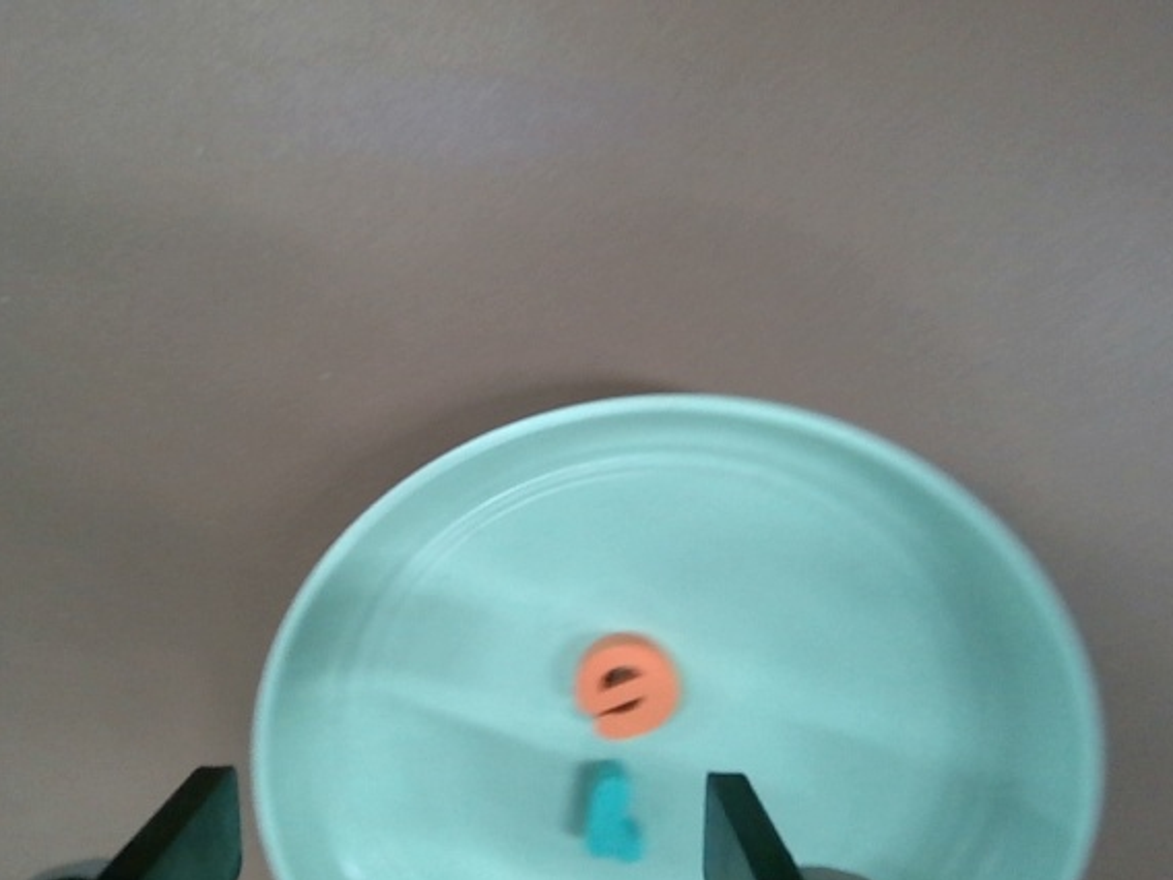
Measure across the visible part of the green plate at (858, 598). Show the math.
True span ≈ 19.0 cm
Opposite edges: (252, 760), (1073, 623)
Apparent span = √((1073 − 252)² + (760 − 623)²) = 832 px
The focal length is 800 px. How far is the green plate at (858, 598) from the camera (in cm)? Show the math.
Distance = focal length × true span / apparent span = 800 × 19.0 / 832 = 18.3 cm
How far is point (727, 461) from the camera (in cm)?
18.3
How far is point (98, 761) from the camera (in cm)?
23.1
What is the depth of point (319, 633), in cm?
19.2
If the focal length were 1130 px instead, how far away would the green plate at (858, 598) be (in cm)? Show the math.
Distance = focal length × true span / apparent span = 1130 × 19.0 / 832 = 25.8 cm
